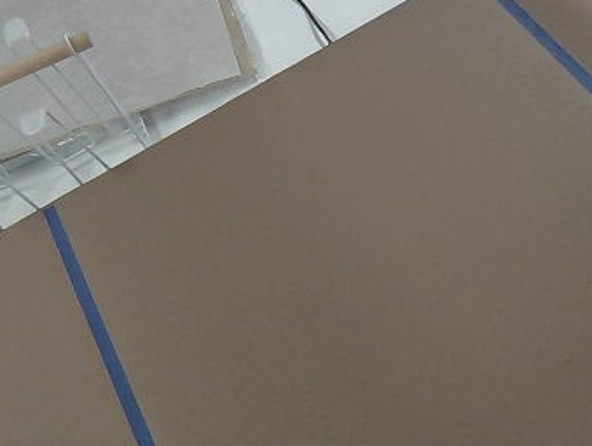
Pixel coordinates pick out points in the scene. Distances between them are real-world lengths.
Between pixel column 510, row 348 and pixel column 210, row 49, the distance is eighteen inches.
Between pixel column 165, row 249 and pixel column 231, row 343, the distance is four inches.
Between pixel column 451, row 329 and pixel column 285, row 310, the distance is five inches.
